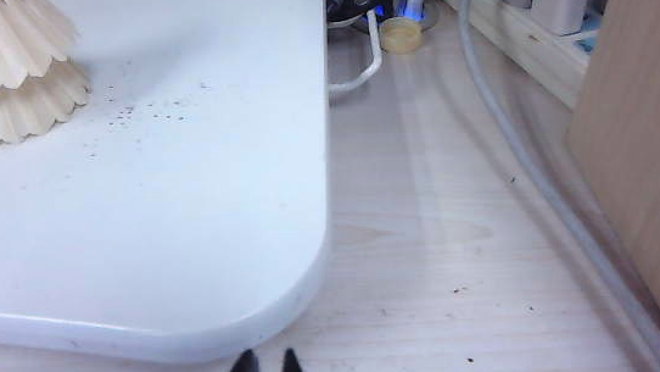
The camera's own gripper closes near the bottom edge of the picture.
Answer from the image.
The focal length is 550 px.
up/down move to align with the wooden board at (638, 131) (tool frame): 4 centimetres down
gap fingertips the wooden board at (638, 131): 21 centimetres
